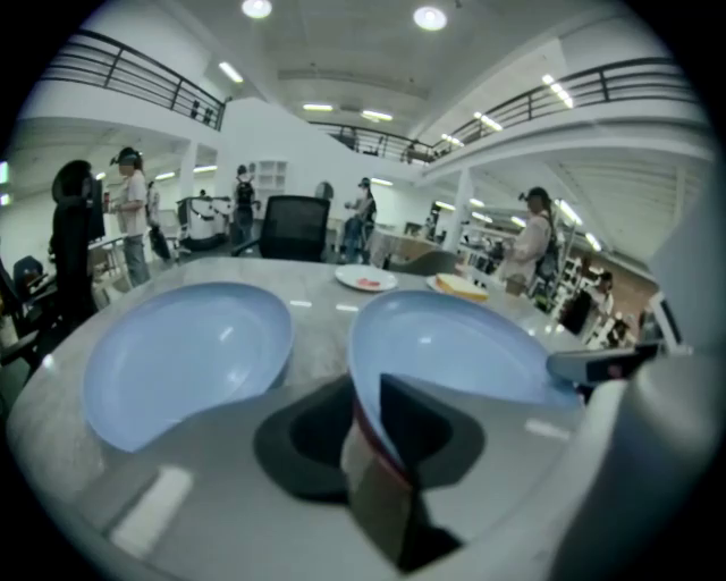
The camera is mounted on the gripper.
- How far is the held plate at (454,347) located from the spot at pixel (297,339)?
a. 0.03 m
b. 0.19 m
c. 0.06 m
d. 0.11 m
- b
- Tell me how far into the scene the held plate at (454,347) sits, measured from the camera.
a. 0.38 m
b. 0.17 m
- b
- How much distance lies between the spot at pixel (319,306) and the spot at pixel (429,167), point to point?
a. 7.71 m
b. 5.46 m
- b
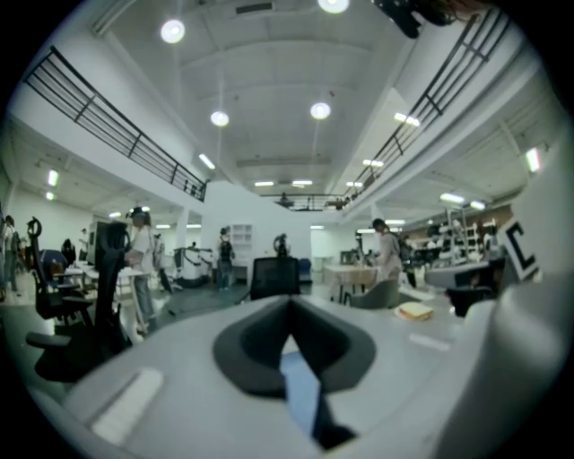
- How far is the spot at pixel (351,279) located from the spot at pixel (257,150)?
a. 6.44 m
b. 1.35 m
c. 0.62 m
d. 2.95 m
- a
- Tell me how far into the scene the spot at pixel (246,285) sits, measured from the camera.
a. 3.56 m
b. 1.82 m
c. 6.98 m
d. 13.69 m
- a
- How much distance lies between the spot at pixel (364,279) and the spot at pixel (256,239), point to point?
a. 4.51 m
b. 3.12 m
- b
